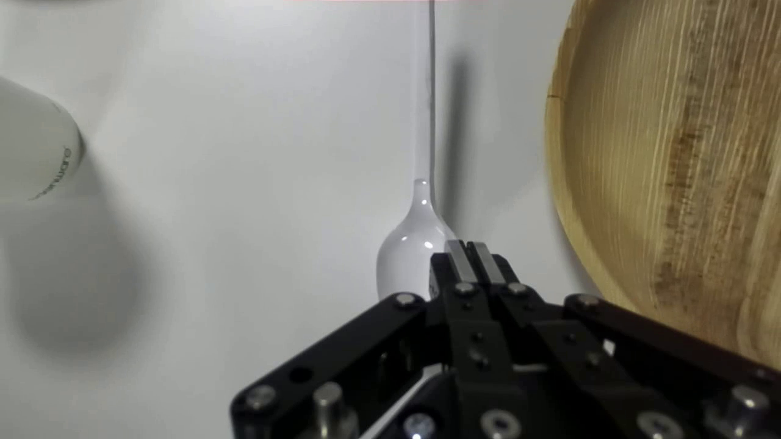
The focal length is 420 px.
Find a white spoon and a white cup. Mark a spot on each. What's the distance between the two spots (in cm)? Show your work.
White spoon: pixel (406, 263), depth: about 18.3 cm
White cup: pixel (36, 146), depth: about 18.0 cm
Offset in the image plane: about 16.7 cm
Depth offset = 18.3 - 18.0 = 0.3 cm
Total distance = sqrt(offset in the image plane^2 + depth offset^2) = sqrt(16.7^2 + 0.3^2) = 16.7 cm
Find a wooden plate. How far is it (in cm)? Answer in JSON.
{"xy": [640, 183], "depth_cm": 18.8}
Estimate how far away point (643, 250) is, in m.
0.187
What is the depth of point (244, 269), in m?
0.203
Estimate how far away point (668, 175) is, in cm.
18.7
